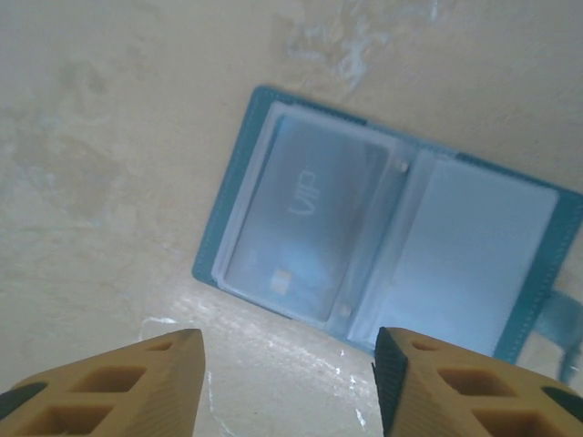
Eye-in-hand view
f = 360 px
**Question:** Turn the picture upside down. Is the open wallet at 401,241 now to the left or right of the pocketed card at 305,214?
**Answer:** Left

**Question:** From the viewpoint of someone looking out from the camera, is the open wallet at 401,241 on their left or right?
**Answer:** Right

